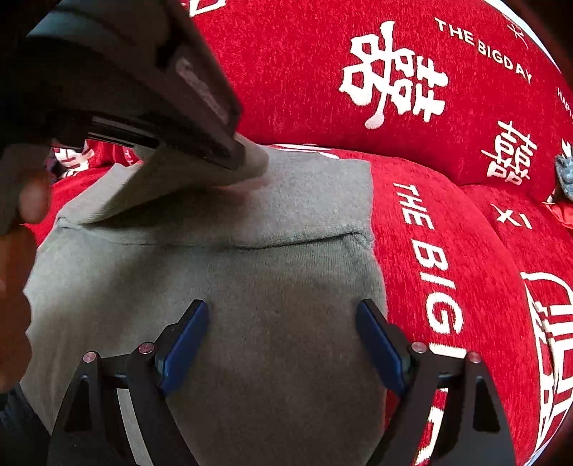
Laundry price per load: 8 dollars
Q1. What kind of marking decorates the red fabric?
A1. The red fabric is covered with white lettering and printed characters.

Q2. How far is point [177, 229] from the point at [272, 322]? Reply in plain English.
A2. The distance of point [177, 229] from the point at [272, 322] is about 11.0 cm.

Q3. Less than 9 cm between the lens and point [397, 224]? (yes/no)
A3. No.

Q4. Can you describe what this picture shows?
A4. A gripper with two dark jaws is over a piece of grey cloth lying on red fabric with white printing, with part of a hand visible at the left edge.

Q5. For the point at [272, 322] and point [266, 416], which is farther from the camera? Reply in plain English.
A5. Of the point at [272, 322] and point [266, 416], the more remote from the camera is the point at [272, 322].

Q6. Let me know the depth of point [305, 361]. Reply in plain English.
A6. From where the picture was taken, point [305, 361] is about 10.0 cm away.

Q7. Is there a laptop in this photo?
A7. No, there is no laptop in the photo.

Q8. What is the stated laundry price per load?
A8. 8 dollars

